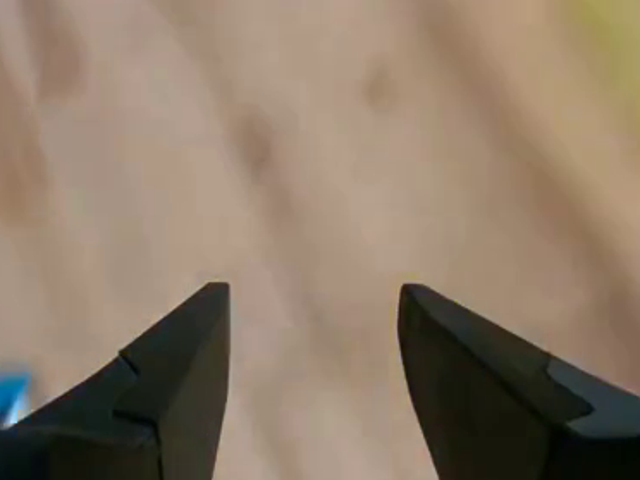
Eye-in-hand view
the surface at (38, 83) depth:
0.298 meters
the surface at (436, 253) camera depth:
0.263 meters
camera-to-surface at (597, 358) distance:
0.250 meters
est. distance the surface at (38, 83) to the surface at (578, 86):
0.280 meters
the surface at (284, 400) z distance from camera:
0.261 meters
distance from camera to the surface at (0, 420):
0.273 meters
